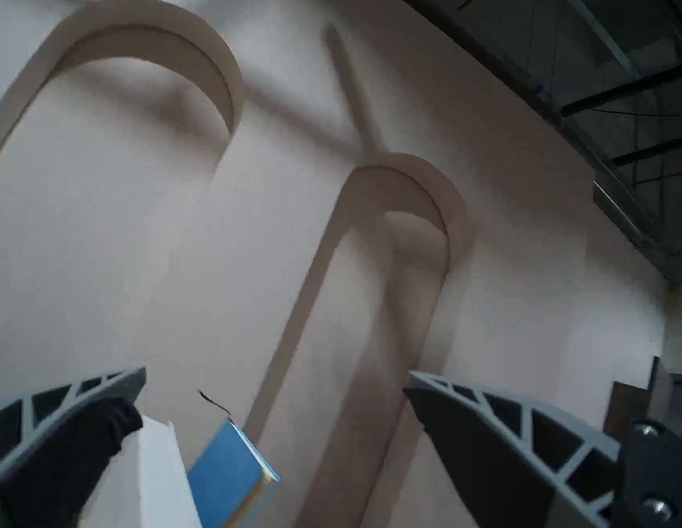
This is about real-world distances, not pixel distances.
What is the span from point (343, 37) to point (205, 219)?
1.10 m

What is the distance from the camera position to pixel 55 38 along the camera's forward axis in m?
1.19

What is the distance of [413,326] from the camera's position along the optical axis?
1981 millimetres

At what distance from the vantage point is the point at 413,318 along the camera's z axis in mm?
1987

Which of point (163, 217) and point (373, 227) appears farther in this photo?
point (373, 227)

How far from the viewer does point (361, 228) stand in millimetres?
1905

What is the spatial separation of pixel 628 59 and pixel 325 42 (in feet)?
11.54

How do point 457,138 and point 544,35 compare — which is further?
point 544,35

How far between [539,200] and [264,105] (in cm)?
164.9

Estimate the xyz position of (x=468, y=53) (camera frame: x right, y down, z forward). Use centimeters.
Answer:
(74.3, -118.3, 215.9)

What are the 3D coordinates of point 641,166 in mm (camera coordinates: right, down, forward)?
(3016, -960, 3697)

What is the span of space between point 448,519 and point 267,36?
2326 mm

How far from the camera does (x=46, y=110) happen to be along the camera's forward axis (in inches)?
50.32

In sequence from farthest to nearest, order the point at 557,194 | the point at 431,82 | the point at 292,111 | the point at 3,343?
the point at 557,194 > the point at 431,82 > the point at 292,111 > the point at 3,343

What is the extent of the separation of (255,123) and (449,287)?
124.5cm

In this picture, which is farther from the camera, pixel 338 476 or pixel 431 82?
pixel 431 82

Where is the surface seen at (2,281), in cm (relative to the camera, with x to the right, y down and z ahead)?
(-121.9, 6.5, 115.2)

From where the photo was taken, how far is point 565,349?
224.0 cm

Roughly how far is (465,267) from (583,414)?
1.63 m

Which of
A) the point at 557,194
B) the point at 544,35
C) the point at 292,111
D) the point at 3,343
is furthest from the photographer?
the point at 544,35

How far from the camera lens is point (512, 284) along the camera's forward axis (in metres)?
2.07

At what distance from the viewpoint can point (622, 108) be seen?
3.69 meters

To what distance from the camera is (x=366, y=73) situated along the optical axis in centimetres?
178.0
